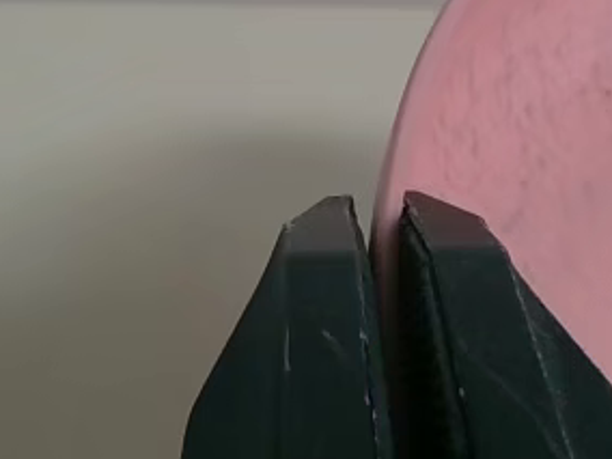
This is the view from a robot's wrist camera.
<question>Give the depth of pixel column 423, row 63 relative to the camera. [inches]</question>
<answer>About 4.4 inches</answer>
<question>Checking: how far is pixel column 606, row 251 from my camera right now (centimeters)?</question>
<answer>About 14.0 centimeters</answer>
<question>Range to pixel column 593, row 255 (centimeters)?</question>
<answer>About 13.8 centimeters</answer>
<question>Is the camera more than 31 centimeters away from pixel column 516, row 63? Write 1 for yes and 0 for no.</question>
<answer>0</answer>
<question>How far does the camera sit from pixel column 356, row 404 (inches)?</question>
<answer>About 2.6 inches</answer>
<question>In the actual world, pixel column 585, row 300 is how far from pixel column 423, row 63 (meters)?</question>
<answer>About 0.048 meters</answer>
